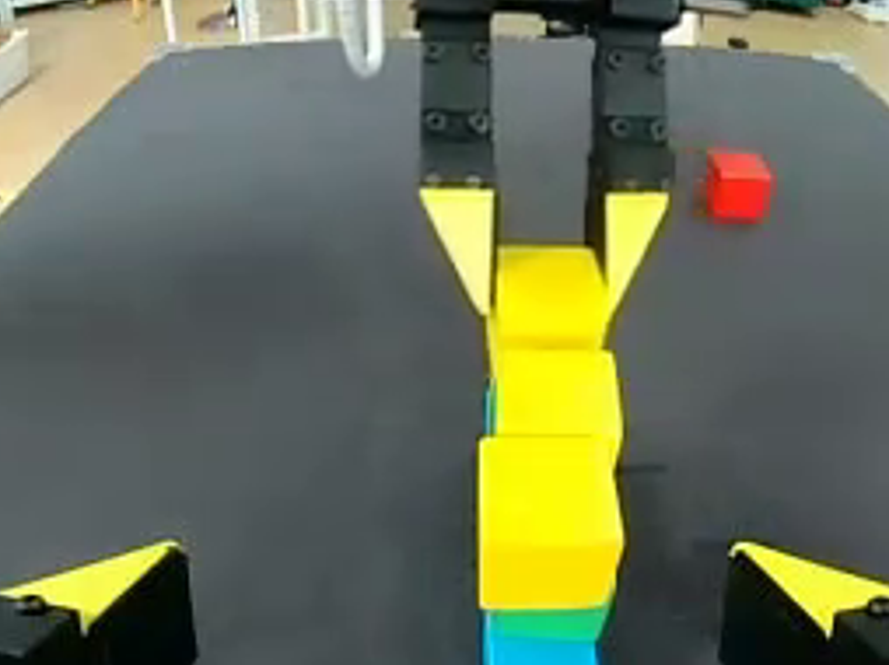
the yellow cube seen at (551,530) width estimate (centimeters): 2.9
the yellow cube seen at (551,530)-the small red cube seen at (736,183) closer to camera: yellow cube
